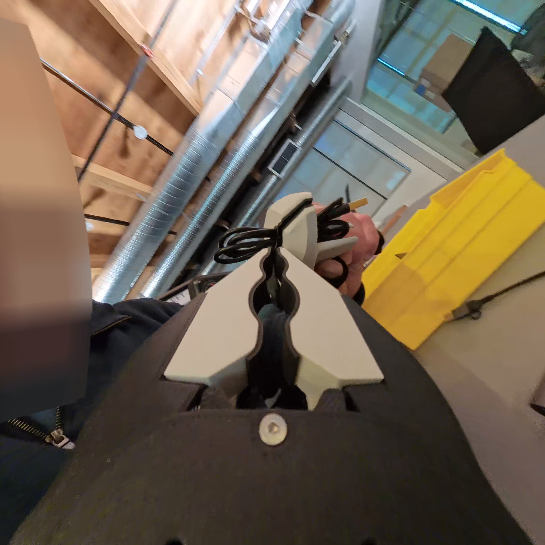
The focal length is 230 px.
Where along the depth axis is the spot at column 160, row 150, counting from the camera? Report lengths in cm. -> 300.7
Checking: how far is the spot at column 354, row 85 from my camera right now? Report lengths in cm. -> 428.0
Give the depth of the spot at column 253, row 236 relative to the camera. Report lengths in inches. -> 5.7
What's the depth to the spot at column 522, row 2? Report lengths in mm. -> 3817
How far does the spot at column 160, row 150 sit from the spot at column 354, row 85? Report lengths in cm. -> 377.8
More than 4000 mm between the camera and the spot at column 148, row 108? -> No
